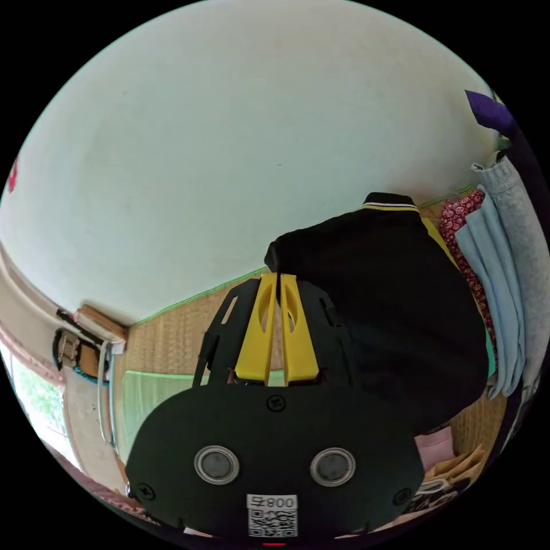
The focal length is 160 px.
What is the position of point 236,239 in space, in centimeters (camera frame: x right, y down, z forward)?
(-10.3, -10.1, 38.4)

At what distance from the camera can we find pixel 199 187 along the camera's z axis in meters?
0.263

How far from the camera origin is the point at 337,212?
1.154ft

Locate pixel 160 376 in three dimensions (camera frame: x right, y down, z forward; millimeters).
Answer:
(-451, 371, 451)

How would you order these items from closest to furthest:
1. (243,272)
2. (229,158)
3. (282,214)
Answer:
1. (229,158)
2. (282,214)
3. (243,272)

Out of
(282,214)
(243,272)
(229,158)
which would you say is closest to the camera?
(229,158)

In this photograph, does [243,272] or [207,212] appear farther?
[243,272]

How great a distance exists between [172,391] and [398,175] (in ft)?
3.000

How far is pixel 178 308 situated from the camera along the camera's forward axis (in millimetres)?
566

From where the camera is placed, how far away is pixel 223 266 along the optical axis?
0.456m

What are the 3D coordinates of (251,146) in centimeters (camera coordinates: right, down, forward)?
(-4.6, -23.1, 21.9)

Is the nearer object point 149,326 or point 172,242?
point 172,242

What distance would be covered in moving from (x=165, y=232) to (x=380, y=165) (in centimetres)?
52.2

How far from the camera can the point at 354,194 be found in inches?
12.36

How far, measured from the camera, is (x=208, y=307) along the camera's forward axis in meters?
0.497

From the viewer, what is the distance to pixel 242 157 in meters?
0.233

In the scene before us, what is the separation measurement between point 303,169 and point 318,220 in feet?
0.433

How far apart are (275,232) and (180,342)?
489 mm

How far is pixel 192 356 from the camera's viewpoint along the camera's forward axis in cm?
43.6

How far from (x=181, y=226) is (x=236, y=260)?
0.573 ft

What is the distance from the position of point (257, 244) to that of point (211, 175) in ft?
0.666

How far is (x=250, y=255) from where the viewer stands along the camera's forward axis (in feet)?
1.421

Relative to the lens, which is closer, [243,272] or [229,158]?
[229,158]
